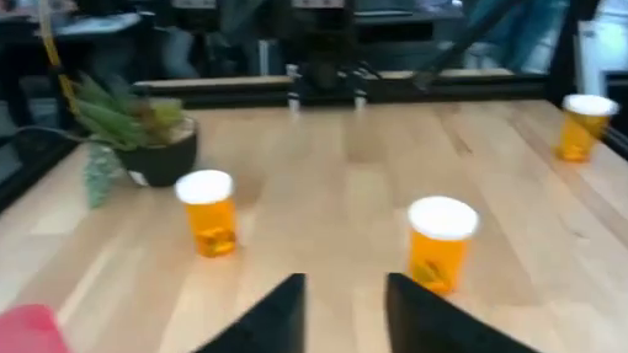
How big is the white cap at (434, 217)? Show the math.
True size ~ 4.7 cm
Opposite edges: (407, 214), (478, 223)
Size in the image = sqrt((478 - 407)**2 + (223 - 214)**2) = 72 px
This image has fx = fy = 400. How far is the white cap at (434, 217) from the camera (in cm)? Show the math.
Distance = focal length * true size / size in the image = 400 * 4.7 / 72 = 26.1 cm
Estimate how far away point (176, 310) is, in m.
0.30
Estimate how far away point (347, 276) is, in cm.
32.8
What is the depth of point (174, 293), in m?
0.32
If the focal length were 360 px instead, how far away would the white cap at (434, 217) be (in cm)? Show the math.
Distance = focal length * true size / size in the image = 360 * 4.7 / 72 = 23.5 cm
